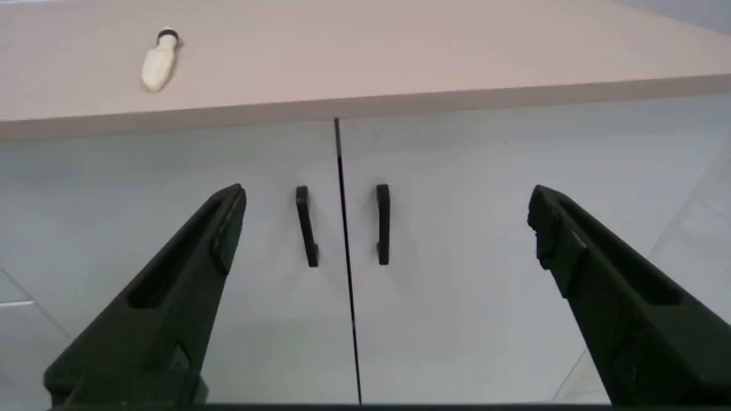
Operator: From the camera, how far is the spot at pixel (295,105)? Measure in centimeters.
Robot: 29.6 cm
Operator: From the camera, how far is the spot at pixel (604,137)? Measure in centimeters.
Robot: 33.2 cm
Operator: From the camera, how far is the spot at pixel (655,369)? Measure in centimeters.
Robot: 7.0 cm
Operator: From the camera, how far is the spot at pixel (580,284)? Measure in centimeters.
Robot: 9.6 cm
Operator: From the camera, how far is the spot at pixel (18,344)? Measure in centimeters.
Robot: 50.3 cm
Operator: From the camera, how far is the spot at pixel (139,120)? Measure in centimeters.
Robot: 29.3 cm
